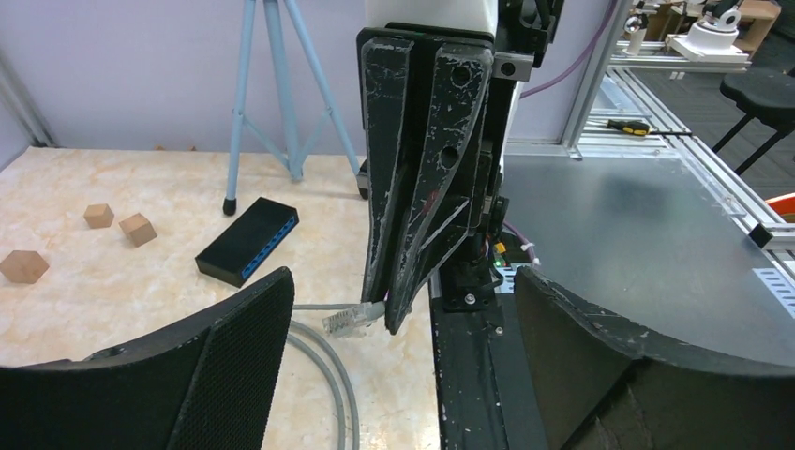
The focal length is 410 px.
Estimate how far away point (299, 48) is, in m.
0.685
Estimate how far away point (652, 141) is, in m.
0.838
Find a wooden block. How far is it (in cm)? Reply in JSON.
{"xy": [23, 266], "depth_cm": 50.3}
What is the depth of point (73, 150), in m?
0.728
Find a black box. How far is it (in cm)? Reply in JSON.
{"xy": [235, 253], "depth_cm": 53.4}
